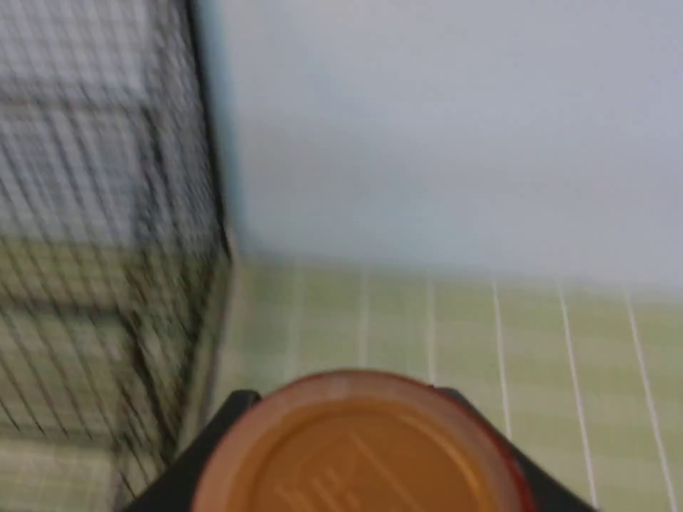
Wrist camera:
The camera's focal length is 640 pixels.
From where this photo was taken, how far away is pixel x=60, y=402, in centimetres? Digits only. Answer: 41.6
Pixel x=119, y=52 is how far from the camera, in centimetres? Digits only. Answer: 37.4
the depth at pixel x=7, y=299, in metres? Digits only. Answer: 0.461
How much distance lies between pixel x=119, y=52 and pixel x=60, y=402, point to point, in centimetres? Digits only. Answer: 22.4
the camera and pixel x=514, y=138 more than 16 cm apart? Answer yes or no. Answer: yes
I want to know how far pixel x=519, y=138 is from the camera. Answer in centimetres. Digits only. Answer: 39.8
